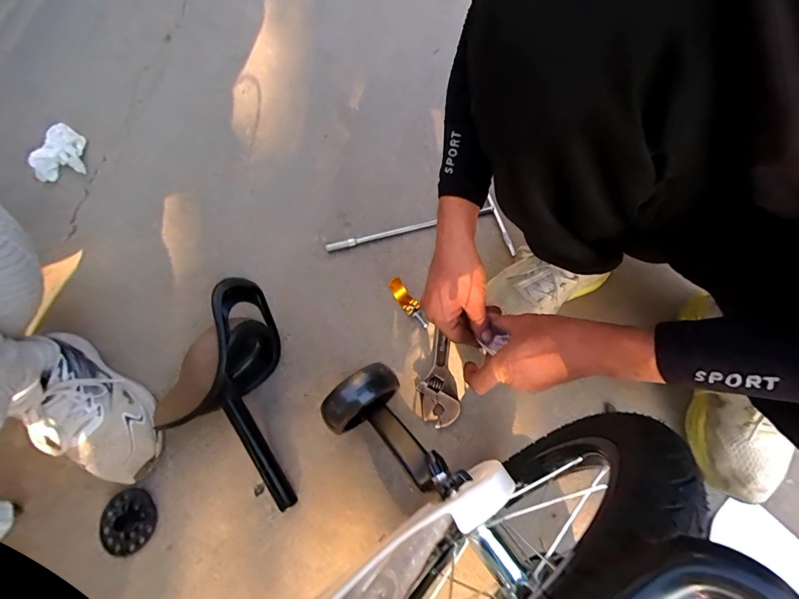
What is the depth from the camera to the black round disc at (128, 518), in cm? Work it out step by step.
Edge pixels: (130, 487), (130, 556)
Real size parallel to the image plane ≈ 8.7 cm
Apparent size = 556 − 487 = 69 px
Focal length ≈ 370 px
Depth = focal length × real size ÷ apparent size = 370 × 8.7 ÷ 69 = 46.7 cm
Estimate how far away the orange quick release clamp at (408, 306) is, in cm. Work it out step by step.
Edge pixels: (390, 280), (427, 326)
Real size parallel to the image plane ≈ 9.0 cm
Apparent size = √((427 − 390)² + (326 − 280)²) = 59 px
Depth = focal length × real size ÷ apparent size = 370 × 9.0 ÷ 59 = 56.4 cm
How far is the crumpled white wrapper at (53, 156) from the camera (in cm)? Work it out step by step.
Edge pixels: (56, 123), (56, 181)
Real size parallel to the image plane ≈ 10.5 cm
Apparent size = 181 − 123 = 58 px
Depth = focal length × real size ÷ apparent size = 370 × 10.5 ÷ 58 = 67.0 cm
